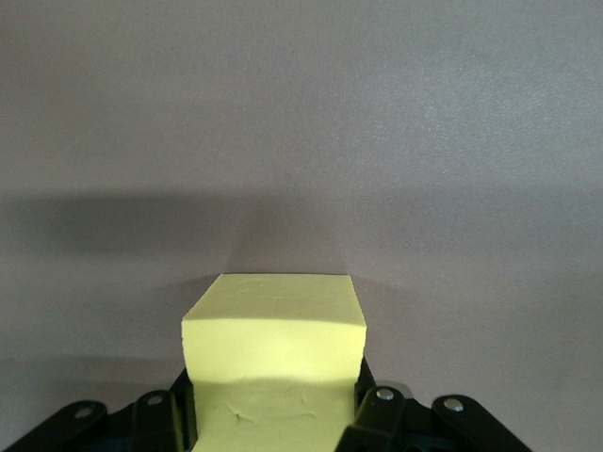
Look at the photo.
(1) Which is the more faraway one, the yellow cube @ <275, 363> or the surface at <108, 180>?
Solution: the surface at <108, 180>
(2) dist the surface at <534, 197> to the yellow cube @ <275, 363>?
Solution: ~14.1 cm
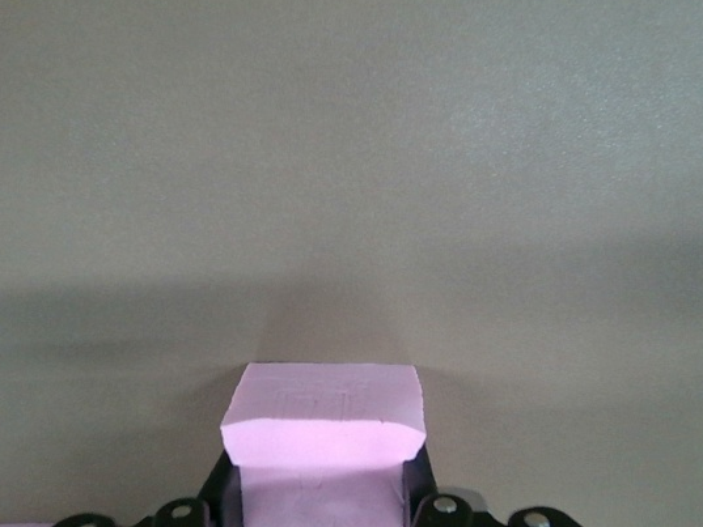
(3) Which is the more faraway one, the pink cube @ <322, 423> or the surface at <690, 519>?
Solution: the surface at <690, 519>
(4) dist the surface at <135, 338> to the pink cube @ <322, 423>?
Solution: ~9.8 cm
